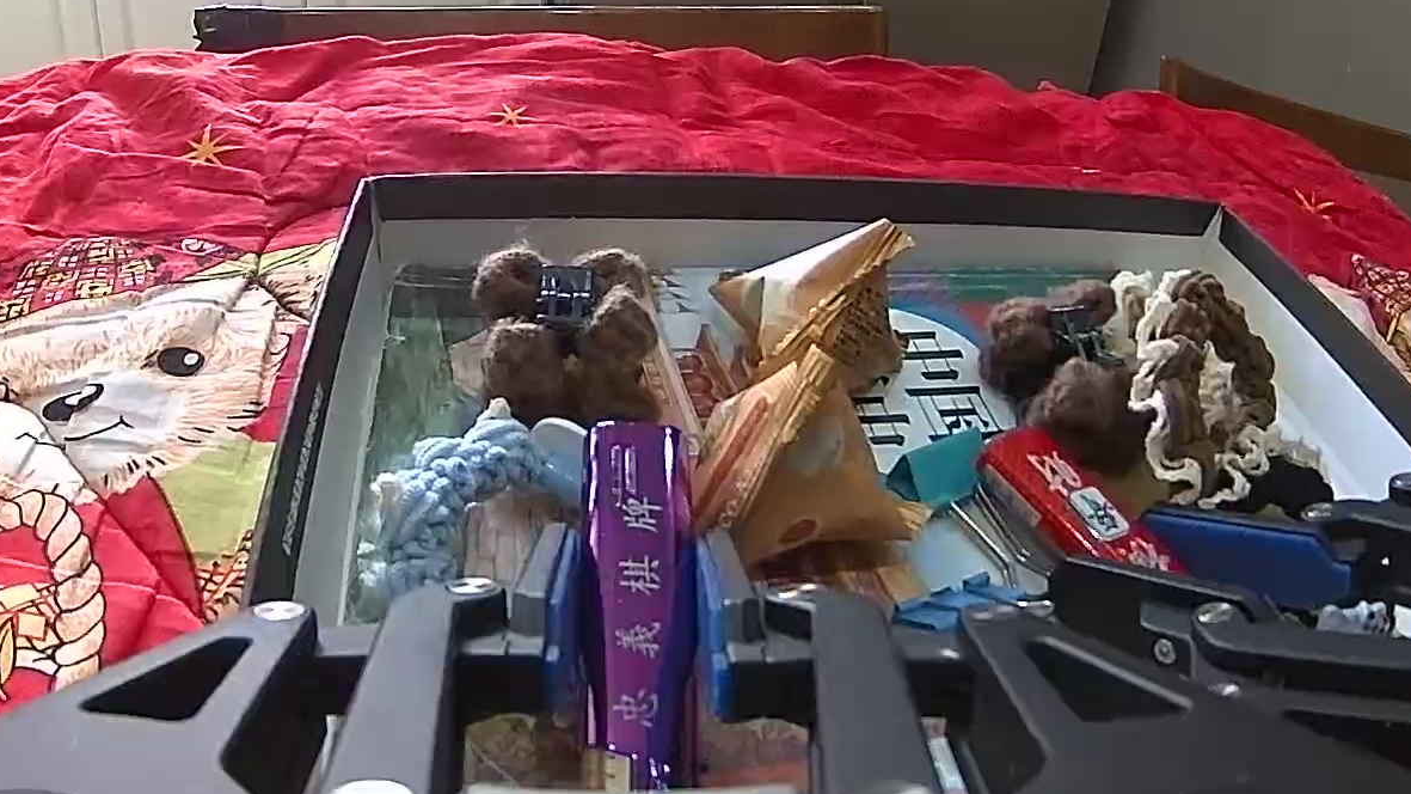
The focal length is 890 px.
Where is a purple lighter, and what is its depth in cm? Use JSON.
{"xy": [640, 591], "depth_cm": 13.1}
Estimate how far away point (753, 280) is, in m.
0.232
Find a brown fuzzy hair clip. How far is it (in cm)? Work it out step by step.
Pixel: (574, 333)
Opposite edges: (486, 337), (658, 335)
Size in pixels = √((658 - 486)² + (337 - 335)²) = 172 px
Actual size ≈ 4.0 cm
Distance from the camera = focal length × actual size / size in pixels = 890 × 4.0 / 172 = 20.7 cm
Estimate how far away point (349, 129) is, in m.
0.360
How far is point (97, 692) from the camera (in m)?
0.070
